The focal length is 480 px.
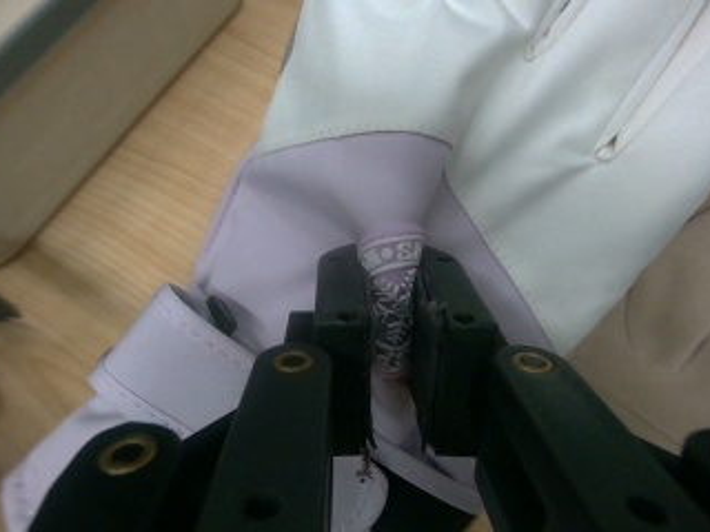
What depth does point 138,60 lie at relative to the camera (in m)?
0.26

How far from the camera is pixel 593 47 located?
0.306 ft

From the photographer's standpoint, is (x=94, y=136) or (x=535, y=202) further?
(x=94, y=136)

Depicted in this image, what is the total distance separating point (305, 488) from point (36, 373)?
0.793 ft

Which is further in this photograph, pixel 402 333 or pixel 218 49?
pixel 218 49

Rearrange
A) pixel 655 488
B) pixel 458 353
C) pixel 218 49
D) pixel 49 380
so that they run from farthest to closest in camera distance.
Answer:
pixel 218 49 > pixel 49 380 > pixel 458 353 > pixel 655 488

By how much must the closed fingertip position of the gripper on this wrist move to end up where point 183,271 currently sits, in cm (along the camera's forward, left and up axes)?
(13.4, 9.3, 0.4)

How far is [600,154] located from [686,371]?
159 millimetres

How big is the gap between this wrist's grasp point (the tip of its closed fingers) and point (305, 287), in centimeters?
1.6

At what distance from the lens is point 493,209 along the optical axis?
103 mm

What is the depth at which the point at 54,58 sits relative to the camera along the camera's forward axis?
217mm

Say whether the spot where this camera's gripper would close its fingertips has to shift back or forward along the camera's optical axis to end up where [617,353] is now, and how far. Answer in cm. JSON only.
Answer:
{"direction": "forward", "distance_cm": 10.1}

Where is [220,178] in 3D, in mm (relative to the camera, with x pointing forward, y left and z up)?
(266, 75, 49)

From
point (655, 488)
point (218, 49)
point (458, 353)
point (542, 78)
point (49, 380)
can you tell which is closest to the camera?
point (655, 488)

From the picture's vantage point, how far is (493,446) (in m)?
0.07

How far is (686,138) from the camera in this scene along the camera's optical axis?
97 mm

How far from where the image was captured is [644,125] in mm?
97

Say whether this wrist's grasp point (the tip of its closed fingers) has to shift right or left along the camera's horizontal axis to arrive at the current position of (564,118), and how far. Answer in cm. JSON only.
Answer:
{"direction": "right", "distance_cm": 3.7}

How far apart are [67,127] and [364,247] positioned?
8.76 inches

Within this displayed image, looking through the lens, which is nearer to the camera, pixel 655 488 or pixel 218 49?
pixel 655 488

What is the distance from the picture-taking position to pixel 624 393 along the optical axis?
207 millimetres

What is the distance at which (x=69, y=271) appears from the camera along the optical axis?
25.2 cm

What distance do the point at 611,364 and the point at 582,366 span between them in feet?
0.04

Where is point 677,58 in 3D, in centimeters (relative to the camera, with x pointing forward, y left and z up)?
(9.6, -6.3, 4.1)

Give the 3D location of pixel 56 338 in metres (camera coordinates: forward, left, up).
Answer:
(0.238, 0.151, -0.037)

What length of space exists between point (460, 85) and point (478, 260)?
0.120 feet

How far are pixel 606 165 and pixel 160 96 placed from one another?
272mm
